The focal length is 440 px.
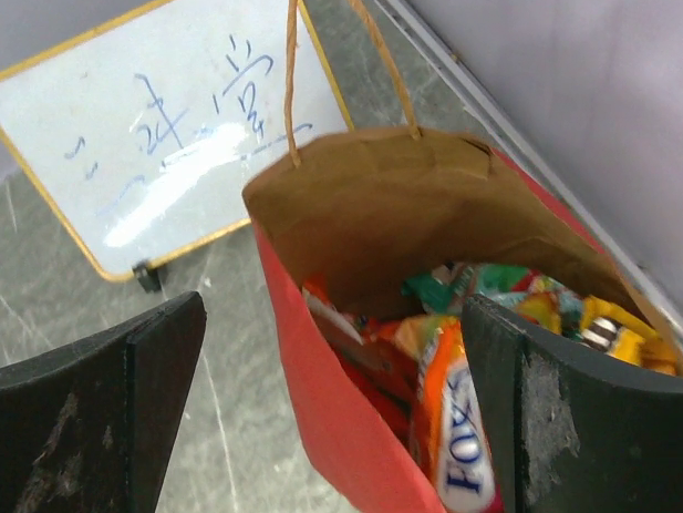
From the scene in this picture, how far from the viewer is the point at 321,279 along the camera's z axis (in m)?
0.35

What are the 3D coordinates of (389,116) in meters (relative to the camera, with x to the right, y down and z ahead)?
(0.052, -0.153, 0.474)

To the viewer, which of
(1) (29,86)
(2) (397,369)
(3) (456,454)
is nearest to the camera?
(3) (456,454)

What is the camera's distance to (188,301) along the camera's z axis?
0.460 ft

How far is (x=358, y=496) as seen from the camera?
28.0 centimetres

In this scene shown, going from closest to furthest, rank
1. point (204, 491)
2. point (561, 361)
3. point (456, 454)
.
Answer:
1. point (561, 361)
2. point (456, 454)
3. point (204, 491)

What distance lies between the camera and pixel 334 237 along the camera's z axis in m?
0.33

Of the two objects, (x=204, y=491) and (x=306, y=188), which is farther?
(x=204, y=491)

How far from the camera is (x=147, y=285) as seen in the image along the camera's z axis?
1.486 ft

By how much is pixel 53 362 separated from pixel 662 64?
37.6 cm

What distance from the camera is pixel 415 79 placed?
0.48 metres

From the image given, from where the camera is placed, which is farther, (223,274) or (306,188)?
(223,274)

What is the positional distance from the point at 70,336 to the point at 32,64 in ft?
0.92

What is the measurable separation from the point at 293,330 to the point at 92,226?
11.75 inches

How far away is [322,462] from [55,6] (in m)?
0.47

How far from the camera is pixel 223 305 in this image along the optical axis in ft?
1.54

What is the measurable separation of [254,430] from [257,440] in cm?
1.0

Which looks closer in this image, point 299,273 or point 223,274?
point 299,273

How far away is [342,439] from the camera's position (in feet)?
0.84

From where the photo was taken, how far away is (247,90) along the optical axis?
16.01 inches

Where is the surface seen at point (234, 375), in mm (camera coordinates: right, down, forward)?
(-113, 124, 459)

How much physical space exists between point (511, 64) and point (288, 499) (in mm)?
492

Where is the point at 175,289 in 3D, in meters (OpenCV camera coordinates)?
(-0.182, 0.036, 0.479)
